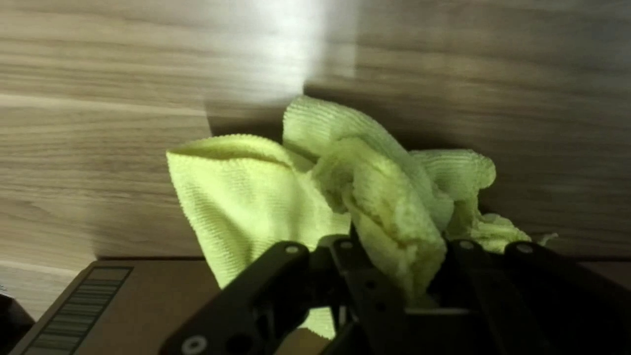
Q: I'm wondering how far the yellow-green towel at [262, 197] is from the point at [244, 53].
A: ~6.5 cm
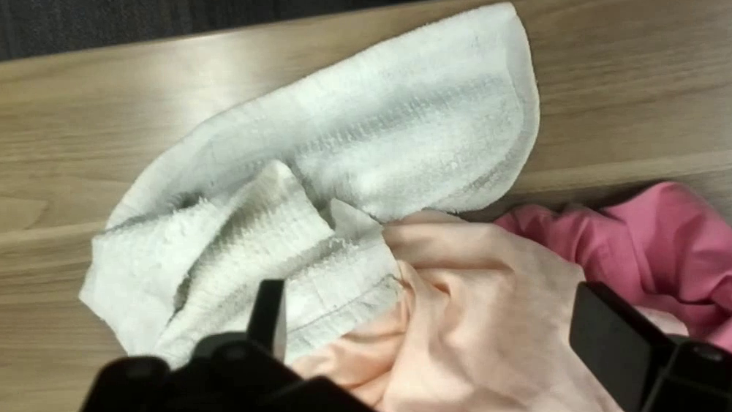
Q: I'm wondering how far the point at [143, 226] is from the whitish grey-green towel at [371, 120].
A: ~14.0 cm
